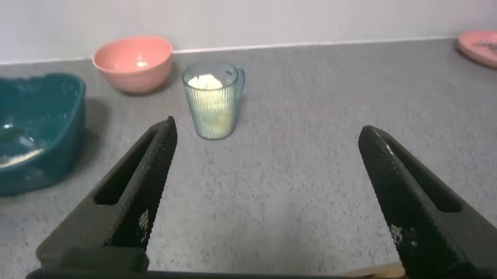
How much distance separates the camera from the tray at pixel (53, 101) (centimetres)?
43.3 centimetres.
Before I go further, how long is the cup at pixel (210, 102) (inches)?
5.0 inches.
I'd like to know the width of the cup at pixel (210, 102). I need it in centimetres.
7.9 centimetres.
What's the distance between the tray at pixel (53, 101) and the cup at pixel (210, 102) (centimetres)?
29.1 centimetres.
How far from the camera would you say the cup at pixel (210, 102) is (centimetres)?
36.4 centimetres.
